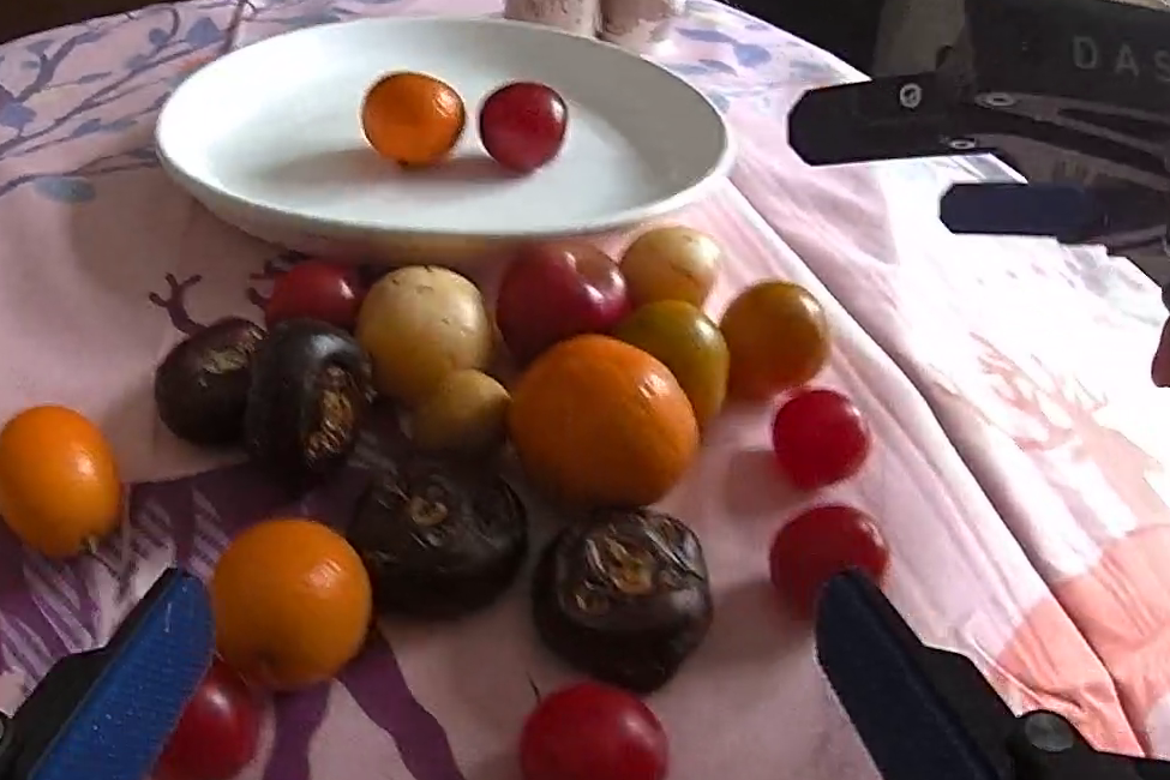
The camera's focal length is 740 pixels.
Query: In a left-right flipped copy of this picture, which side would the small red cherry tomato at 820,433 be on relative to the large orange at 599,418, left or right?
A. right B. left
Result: B
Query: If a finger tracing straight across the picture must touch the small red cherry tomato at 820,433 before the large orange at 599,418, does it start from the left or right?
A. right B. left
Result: A
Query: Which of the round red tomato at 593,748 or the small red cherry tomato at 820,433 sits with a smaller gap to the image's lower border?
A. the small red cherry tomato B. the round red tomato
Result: B
